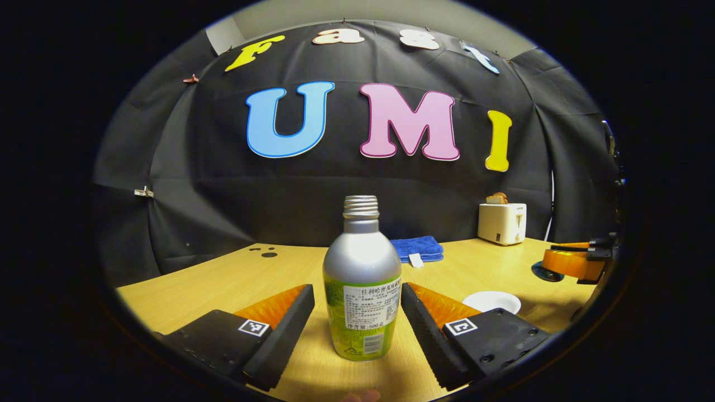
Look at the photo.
Report the point-to-point distance between the silver-green bottle at (362,290) and the spot at (272,185).
53.4 centimeters
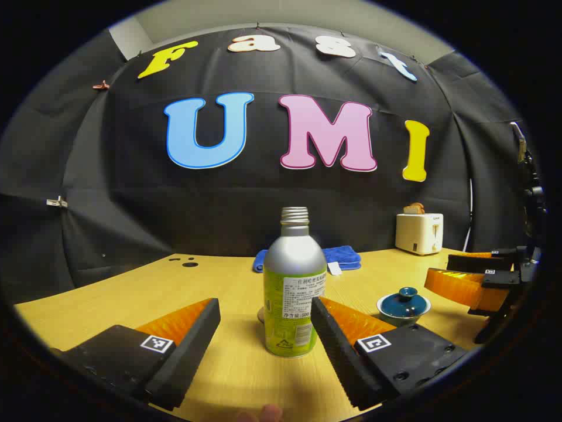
Report the point-to-point distance between the table at (218,281) and the bottle at (293,288).
32.9 centimeters
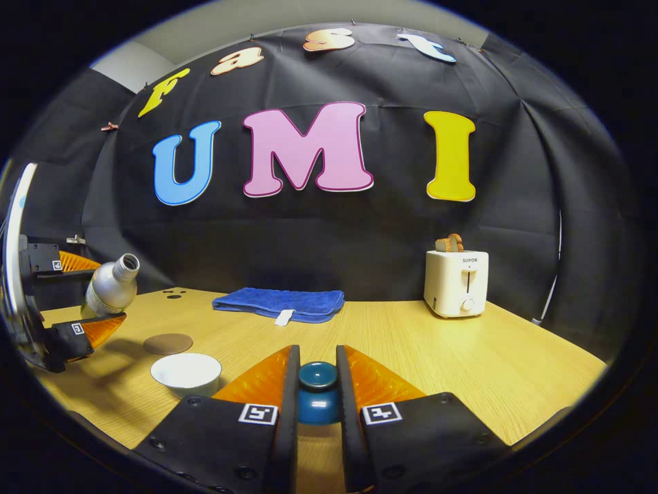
Report the point-to-point distance between the spot at (193,325) and the blue lid at (317,392).
45.7 centimeters
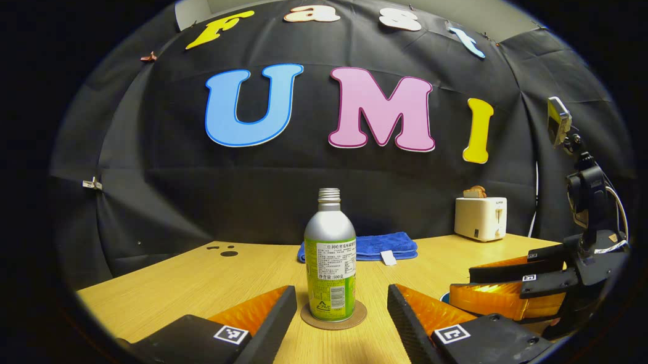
Report the point-to-point distance between the white toaster at (481,217) and the folded blue towel at (379,246).
42.8 centimeters
